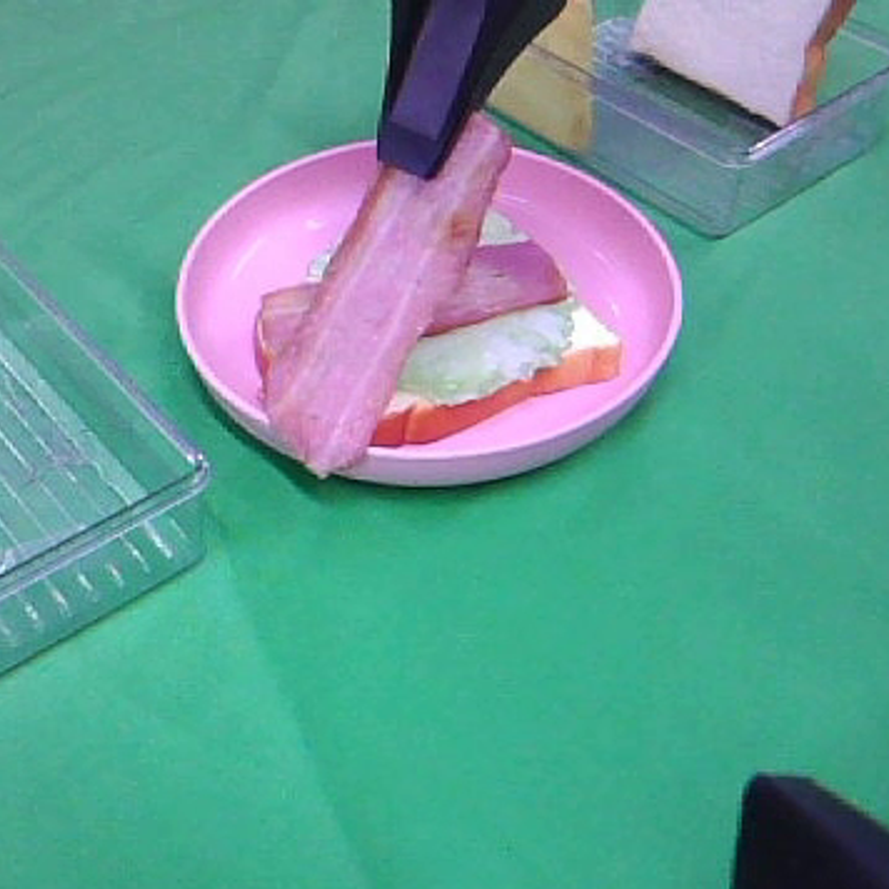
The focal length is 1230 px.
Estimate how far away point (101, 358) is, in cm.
46.8
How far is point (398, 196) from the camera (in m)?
0.420
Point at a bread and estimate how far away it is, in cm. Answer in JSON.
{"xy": [755, 51], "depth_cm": 62.4}
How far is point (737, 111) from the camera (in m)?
0.645
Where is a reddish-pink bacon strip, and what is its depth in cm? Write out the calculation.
Position in the image: (405, 248)
Edges: (292, 451), (481, 116)
Apparent size = sqrt((481 - 292)^2 + (451 - 116)^2) = 385 px
Physical size ≈ 13.4 cm
Distance from the camera = focal length * physical size / apparent size = 1230 * 13.4 / 385 = 42.8 cm
